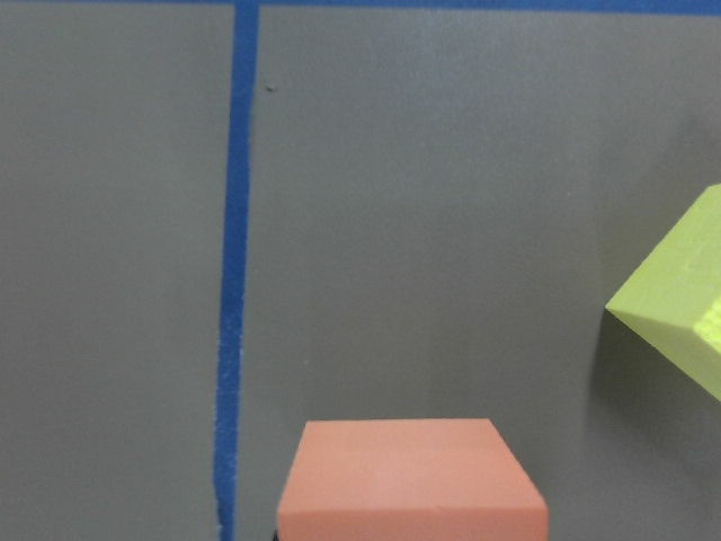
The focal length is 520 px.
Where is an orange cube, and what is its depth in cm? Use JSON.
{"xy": [411, 479], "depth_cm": 11.8}
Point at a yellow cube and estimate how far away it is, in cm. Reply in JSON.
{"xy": [675, 311], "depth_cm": 15.2}
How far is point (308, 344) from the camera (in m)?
0.212
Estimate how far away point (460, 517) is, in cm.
10.7
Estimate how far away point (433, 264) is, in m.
0.208
